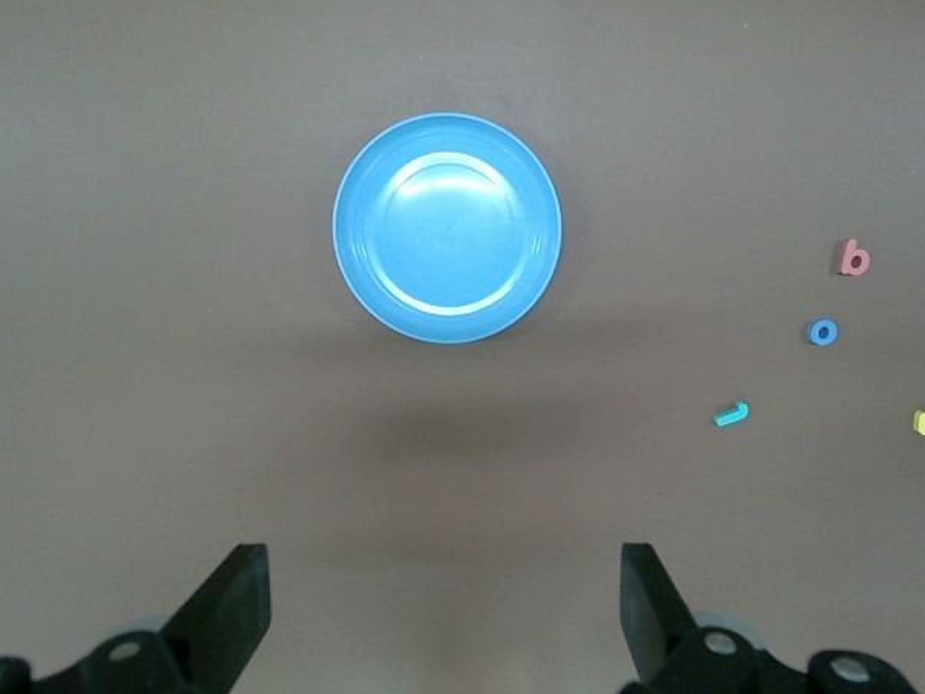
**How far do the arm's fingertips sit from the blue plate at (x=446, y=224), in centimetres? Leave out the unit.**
40.1

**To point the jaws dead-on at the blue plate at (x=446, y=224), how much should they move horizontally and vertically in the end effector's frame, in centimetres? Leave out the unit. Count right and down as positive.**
-2.4, -12.4

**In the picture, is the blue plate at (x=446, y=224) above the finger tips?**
yes

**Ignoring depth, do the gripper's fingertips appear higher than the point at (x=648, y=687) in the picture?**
yes

